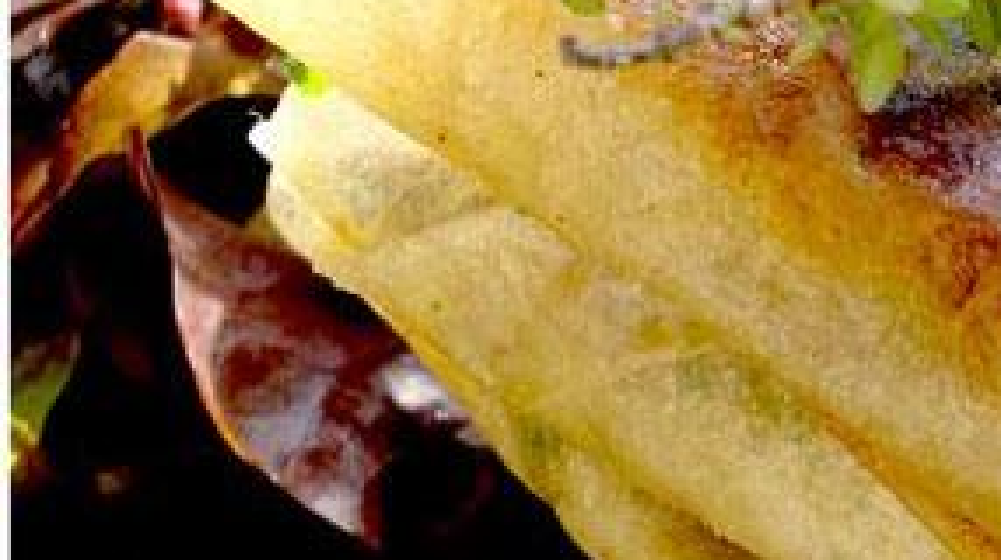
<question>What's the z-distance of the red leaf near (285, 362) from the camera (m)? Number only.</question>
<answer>0.315</answer>
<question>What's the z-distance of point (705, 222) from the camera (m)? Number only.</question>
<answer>0.241</answer>
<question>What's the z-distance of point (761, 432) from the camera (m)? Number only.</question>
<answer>0.263</answer>
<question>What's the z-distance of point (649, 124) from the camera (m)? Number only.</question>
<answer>0.241</answer>
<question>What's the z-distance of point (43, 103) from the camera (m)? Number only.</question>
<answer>0.333</answer>
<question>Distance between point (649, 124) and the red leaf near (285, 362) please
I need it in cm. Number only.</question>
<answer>8.3</answer>
